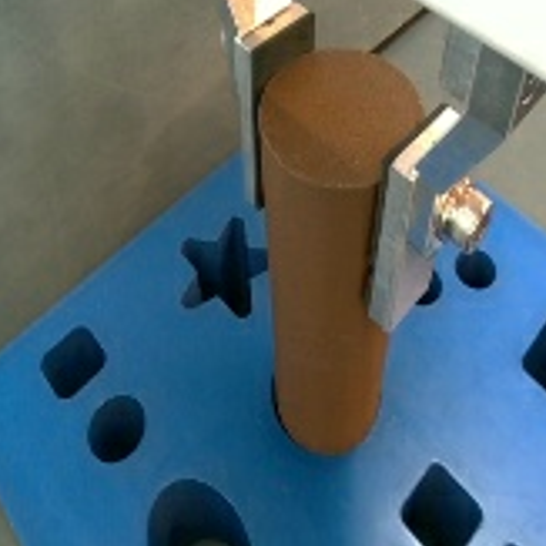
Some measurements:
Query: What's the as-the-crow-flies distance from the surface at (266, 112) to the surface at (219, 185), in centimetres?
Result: 13.5
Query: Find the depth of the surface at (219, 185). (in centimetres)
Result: 26.8
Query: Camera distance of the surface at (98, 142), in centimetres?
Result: 29.8
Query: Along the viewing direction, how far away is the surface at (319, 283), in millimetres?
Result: 140
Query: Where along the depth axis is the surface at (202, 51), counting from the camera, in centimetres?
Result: 33.0
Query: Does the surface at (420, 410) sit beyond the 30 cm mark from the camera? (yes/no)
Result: No
